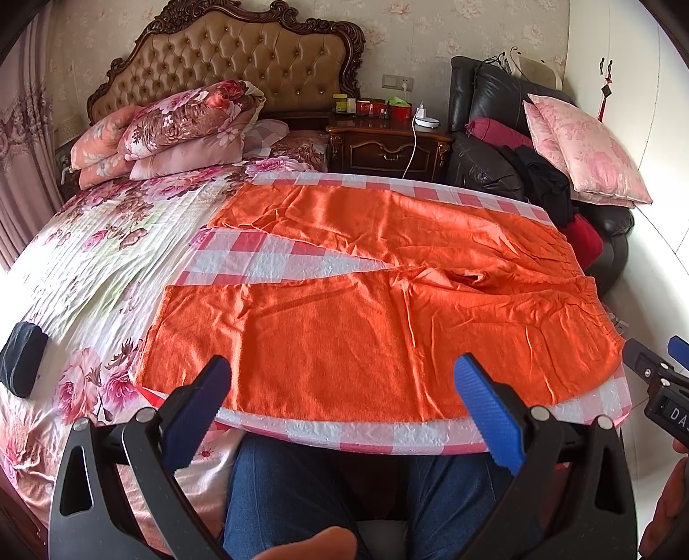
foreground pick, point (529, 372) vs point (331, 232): Point (529, 372).
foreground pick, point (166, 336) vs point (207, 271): Point (166, 336).
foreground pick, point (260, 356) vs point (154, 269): Point (260, 356).
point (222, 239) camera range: 16 inches.
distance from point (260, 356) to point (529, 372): 12 inches.
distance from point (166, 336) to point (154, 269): 13 inches.
